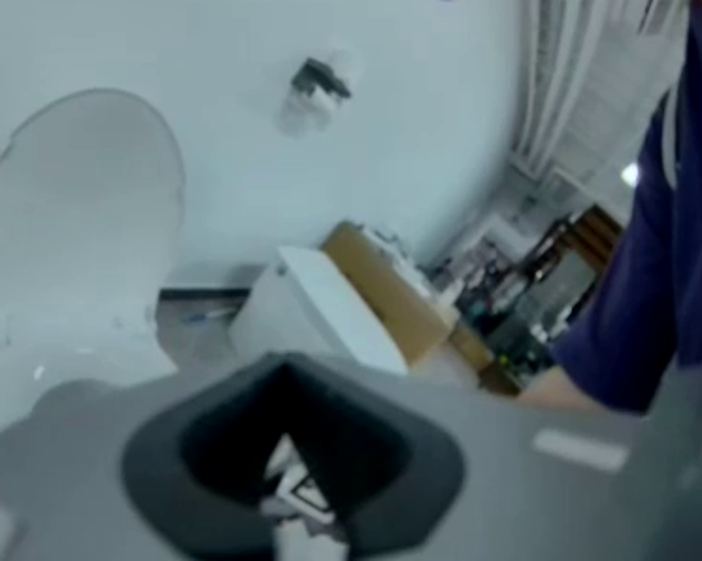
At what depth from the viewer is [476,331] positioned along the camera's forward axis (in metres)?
4.349

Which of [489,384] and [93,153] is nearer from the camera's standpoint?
[93,153]

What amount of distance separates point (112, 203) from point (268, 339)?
854mm

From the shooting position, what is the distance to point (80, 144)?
235 mm

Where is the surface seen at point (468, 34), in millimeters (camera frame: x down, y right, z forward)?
(-1170, 677, 1111)

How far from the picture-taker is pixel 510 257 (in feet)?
16.286

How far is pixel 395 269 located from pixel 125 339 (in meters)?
1.311

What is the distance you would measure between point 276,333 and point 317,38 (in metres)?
1.024

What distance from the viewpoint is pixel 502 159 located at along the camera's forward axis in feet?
11.976

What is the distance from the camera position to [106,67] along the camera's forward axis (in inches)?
12.87

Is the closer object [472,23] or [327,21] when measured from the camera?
[327,21]

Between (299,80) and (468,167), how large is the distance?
241.1cm

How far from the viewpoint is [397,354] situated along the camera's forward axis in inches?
47.04

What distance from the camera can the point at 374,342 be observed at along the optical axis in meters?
1.114

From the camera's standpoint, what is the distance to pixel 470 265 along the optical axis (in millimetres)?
5227

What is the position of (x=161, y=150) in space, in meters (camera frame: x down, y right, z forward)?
(-0.192, -0.284, 0.337)

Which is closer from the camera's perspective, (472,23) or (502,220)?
(472,23)

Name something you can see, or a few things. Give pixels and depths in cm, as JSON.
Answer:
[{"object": "raised lid", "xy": [74, 212], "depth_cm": 28.1}]
